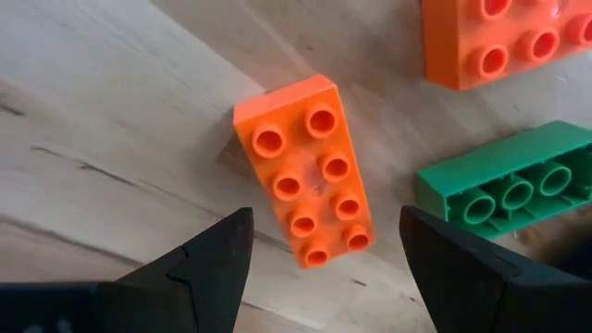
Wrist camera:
Prompt: Is it false or true that the green block at (509, 180) lies on the side of the red block at (305, 171) opposite the left?
Response: True

Prompt: From the viewpoint of someone looking back toward the camera, is the red block at (305, 171) left of the green block at (509, 180)?
Response: No

